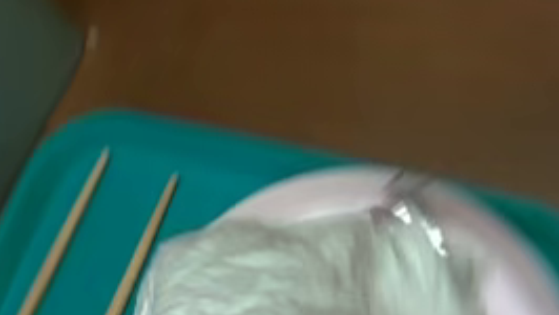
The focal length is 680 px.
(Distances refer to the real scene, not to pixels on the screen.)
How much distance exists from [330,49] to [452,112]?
0.255 ft

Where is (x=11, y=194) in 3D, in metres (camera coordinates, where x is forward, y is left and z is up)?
(0.398, 0.161, -0.022)

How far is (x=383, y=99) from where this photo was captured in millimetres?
370

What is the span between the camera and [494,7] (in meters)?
0.381

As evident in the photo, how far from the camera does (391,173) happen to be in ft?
1.066

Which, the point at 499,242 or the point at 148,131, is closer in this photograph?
the point at 499,242

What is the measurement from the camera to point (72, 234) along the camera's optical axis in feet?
1.200

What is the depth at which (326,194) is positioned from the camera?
32.6 centimetres

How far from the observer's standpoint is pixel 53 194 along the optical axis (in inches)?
14.93

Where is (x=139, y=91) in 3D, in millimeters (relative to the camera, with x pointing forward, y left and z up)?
(407, 84, 39)

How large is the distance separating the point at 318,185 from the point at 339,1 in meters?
0.131

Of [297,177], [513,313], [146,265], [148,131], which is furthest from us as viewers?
[148,131]

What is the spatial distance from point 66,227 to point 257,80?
13.5 centimetres

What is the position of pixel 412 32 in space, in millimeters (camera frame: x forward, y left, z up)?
(385, -72, 68)

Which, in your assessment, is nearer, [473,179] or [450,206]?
[450,206]

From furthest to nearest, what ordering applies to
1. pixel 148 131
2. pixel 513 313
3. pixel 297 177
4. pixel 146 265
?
pixel 148 131 → pixel 146 265 → pixel 297 177 → pixel 513 313

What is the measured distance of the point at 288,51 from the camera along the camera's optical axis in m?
0.396

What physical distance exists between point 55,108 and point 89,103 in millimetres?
23

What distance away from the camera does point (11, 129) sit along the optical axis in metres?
0.390

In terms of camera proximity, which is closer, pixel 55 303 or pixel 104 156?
pixel 55 303

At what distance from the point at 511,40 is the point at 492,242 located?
0.402ft

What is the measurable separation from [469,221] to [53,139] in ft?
0.748

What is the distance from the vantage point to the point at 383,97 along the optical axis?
1.216 feet
